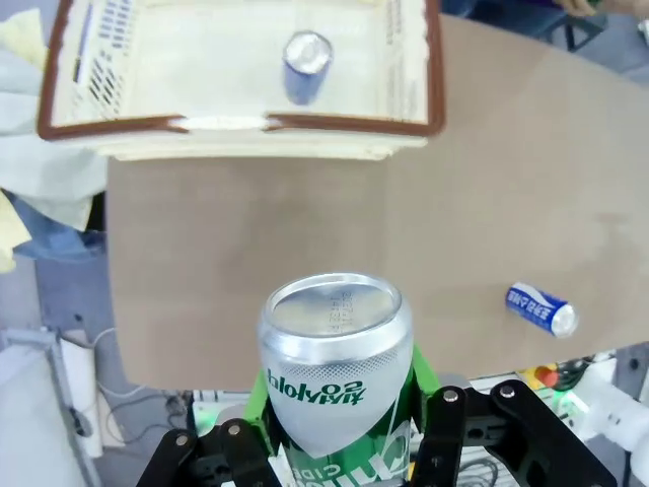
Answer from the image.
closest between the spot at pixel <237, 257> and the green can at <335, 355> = green can at <335, 355>
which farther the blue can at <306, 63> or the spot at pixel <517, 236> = spot at pixel <517, 236>
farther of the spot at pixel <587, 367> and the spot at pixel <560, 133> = spot at pixel <587, 367>
